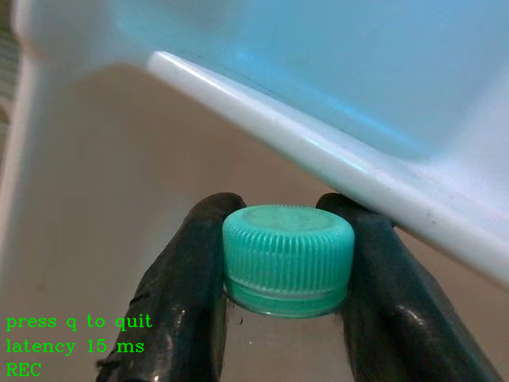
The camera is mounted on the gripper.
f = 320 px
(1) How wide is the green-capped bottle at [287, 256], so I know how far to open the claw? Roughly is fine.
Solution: 0.03 m
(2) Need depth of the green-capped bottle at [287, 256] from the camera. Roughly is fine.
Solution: 0.06 m
